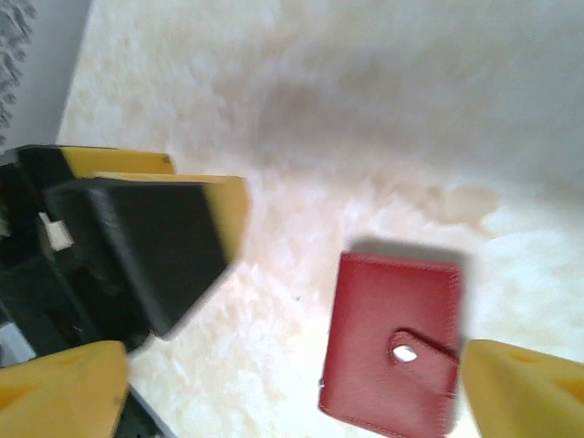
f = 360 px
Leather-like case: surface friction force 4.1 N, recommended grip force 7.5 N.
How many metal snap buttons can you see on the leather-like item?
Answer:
There is one metal snap button on it.
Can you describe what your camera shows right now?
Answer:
You are looking down at a beige, mottled surface with a small dark red leather-like case lying on it. A blurry black and yellow object is on the left, and yellow gripper fingers show at the lower left and right edges. A grey patterned area fills the upper left corner.
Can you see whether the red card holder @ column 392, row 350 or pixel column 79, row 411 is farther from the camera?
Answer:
The red card holder @ column 392, row 350.
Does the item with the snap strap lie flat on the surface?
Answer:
Yes, it is lying flat on the surface.
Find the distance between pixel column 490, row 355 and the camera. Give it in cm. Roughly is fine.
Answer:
About 8 cm.
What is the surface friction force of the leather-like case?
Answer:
The surface friction force of the case is 4.1 N.
